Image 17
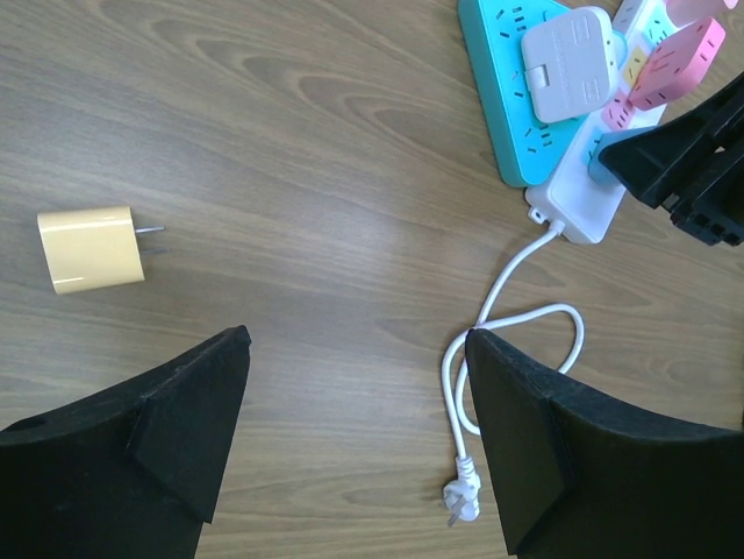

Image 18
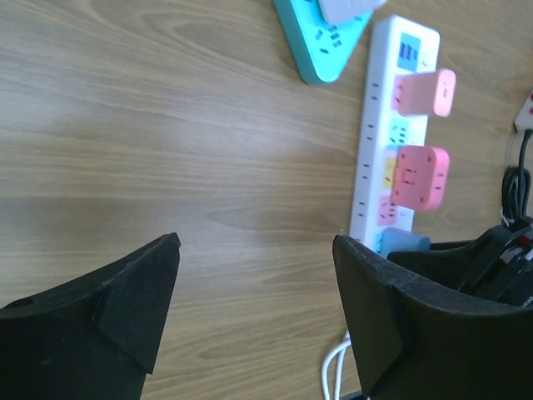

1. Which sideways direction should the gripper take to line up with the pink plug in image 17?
right
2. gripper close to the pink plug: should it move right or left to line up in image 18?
right
